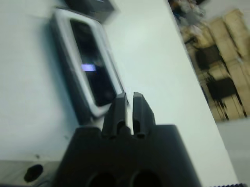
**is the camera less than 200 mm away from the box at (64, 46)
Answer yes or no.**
yes

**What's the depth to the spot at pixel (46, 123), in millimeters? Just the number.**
83

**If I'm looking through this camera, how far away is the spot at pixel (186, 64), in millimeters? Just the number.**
443

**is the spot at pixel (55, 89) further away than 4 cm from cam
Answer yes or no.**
yes

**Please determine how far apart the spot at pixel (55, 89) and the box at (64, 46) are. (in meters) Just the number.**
0.034

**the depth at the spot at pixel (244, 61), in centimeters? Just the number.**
185.1

